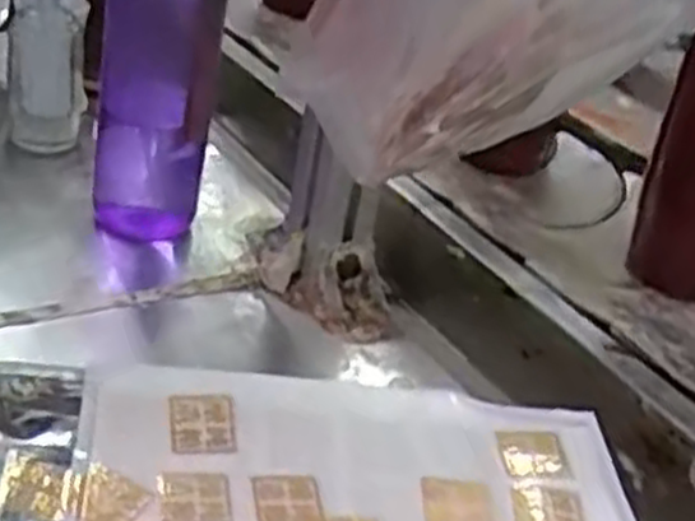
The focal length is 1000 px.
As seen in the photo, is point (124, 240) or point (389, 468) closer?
point (389, 468)

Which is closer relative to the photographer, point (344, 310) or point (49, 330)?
point (49, 330)

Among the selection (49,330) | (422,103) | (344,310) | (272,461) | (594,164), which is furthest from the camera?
(594,164)

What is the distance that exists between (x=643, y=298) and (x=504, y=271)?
95mm

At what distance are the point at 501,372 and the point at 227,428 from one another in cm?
19.6

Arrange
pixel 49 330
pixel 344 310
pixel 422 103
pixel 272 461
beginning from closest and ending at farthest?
1. pixel 422 103
2. pixel 272 461
3. pixel 49 330
4. pixel 344 310

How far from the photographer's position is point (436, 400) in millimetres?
542

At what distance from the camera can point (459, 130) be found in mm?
442

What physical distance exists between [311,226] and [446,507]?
0.691 ft

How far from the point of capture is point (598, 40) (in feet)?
1.415

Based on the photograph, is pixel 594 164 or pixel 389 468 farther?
pixel 594 164

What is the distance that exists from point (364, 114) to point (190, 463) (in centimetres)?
18.7

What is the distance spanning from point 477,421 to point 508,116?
6.81 inches

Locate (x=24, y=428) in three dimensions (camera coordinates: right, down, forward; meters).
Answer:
(-0.158, 0.082, 0.476)

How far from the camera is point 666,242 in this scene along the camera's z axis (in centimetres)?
65.0

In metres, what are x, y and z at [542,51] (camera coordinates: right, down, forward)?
(0.079, -0.085, 0.428)

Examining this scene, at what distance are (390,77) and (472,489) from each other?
20.3 cm

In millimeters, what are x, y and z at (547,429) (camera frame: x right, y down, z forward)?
(105, 90, 538)

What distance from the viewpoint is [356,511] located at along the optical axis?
18.74 inches

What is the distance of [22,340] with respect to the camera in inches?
21.92

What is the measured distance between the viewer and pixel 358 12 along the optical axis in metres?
0.450

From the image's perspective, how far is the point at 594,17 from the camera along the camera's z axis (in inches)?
16.68

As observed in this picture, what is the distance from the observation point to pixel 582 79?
0.445 m
